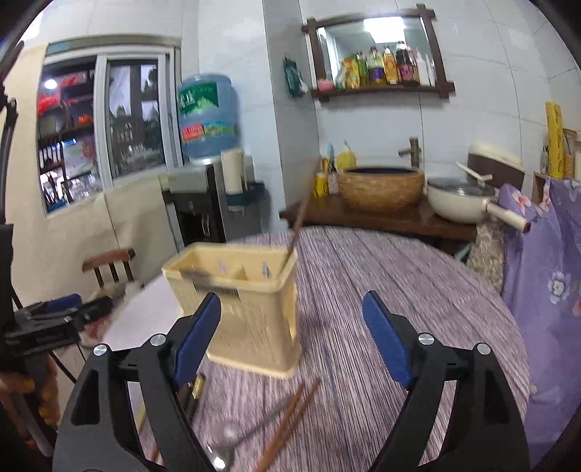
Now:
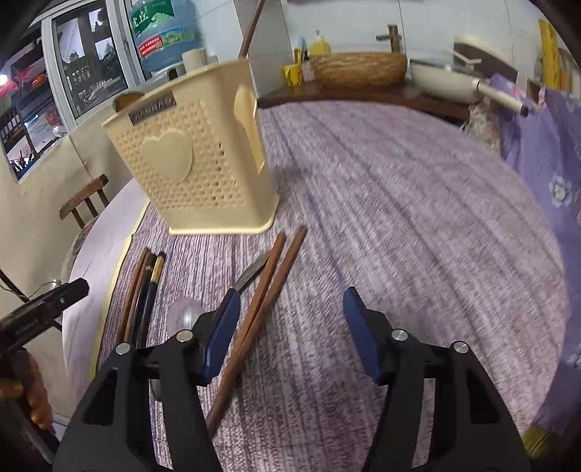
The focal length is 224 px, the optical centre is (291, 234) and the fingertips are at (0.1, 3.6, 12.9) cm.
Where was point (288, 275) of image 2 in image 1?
[305, 414]
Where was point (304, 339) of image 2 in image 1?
[311, 453]
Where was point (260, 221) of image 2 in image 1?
[286, 368]
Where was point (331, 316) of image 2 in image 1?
[330, 441]
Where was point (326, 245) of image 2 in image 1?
[334, 394]
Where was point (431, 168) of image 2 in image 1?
[428, 322]
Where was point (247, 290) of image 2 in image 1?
[274, 419]
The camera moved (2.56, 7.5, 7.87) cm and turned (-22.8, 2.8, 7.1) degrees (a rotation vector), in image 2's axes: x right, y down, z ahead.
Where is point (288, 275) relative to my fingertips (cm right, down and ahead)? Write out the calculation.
In image 1: (305, 414)
Lens distortion: too large to triangulate
Depth by eye ~ 17.3 cm
Right of the camera = (x - centre x) * depth / focal length = (288 - 291) * 17.3 / 224 = -0.2 cm
Down from the camera = (y - centre y) * depth / focal length = (275 - 234) * 17.3 / 224 = 3.2 cm
Offset = (right, down, depth) - fingertips = (-0.2, 3.2, 17.3) - (0.1, 3.6, 12.9) = (-0.3, -0.4, 4.4) cm
Between the fingers? no
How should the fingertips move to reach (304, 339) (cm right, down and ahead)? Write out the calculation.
In image 1: (311, 453)
Lens distortion: too large to triangulate
Depth by eye ~ 13.5 cm
Right of the camera ~ 0.9 cm
Down from the camera ~ 6.8 cm
Offset = (right, down, depth) - fingertips = (0.9, 6.8, 13.5) - (0.1, 3.6, 12.9) = (0.8, 3.2, 0.6) cm
Between the fingers? no
